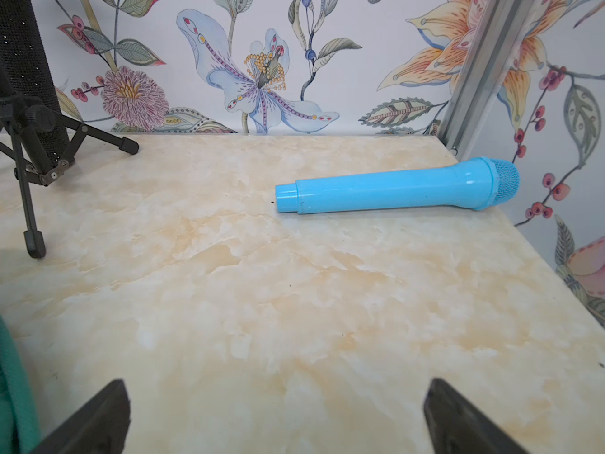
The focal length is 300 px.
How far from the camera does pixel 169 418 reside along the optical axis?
0.164 m

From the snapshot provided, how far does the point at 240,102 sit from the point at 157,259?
26.4 centimetres

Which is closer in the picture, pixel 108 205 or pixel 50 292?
pixel 50 292

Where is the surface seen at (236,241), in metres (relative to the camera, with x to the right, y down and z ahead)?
(-0.060, 0.012, 0.266)

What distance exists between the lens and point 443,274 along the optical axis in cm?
26.0

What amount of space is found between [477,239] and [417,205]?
0.193 feet

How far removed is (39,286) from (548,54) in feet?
1.764

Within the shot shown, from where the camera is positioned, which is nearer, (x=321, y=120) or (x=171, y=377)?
(x=171, y=377)

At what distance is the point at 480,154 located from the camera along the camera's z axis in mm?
448

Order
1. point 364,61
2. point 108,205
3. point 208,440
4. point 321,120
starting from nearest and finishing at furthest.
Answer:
point 208,440 < point 108,205 < point 364,61 < point 321,120

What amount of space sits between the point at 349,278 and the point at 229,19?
323 mm

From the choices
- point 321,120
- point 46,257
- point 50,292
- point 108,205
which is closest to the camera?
point 50,292

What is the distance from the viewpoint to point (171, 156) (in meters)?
0.358

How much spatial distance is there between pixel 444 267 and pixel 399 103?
275 millimetres

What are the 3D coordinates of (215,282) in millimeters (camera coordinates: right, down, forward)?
(-69, 41, 233)

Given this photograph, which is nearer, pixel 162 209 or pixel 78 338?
pixel 78 338

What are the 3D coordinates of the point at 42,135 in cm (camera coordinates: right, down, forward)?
(-25.2, -8.3, 27.2)

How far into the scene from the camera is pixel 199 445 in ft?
0.515

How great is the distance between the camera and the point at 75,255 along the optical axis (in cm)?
23.9

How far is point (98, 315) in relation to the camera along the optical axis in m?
0.203

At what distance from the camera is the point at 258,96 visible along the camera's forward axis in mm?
423

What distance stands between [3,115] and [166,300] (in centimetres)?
19.9

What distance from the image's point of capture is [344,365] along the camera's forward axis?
0.197 metres
